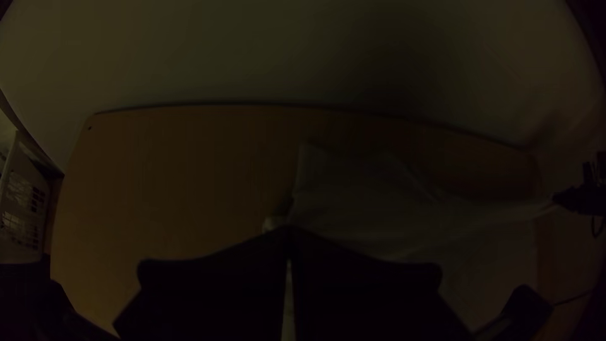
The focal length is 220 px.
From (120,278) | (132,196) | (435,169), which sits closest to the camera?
(120,278)

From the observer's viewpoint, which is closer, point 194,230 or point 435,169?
point 194,230

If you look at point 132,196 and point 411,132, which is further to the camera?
point 411,132

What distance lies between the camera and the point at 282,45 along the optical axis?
0.761 ft

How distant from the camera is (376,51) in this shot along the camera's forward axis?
0.236 meters

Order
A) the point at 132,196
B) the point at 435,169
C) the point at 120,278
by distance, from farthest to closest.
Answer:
the point at 435,169 > the point at 132,196 > the point at 120,278

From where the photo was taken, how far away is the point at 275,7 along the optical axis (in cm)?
18.4

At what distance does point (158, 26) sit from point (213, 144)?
174mm

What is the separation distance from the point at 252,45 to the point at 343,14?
0.114 metres

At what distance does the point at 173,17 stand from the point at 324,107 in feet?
0.840

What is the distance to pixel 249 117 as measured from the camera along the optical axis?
0.976ft

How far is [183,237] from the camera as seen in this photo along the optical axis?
0.213m

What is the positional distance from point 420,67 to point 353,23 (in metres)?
0.129

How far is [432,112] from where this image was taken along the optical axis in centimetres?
33.4

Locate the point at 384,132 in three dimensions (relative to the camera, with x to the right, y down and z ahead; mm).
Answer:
(146, -62, 309)

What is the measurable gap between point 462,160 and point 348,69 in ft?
0.887

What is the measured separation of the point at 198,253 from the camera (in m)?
0.208

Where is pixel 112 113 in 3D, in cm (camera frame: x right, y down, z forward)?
(-30.9, -10.4, 27.9)

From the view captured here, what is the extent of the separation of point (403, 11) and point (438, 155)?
0.778 feet

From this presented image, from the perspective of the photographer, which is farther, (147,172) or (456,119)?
(456,119)

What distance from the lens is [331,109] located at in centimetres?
33.6

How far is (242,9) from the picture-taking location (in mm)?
182

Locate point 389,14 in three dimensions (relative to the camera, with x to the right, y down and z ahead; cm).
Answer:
(11.7, -18.5, 18.5)
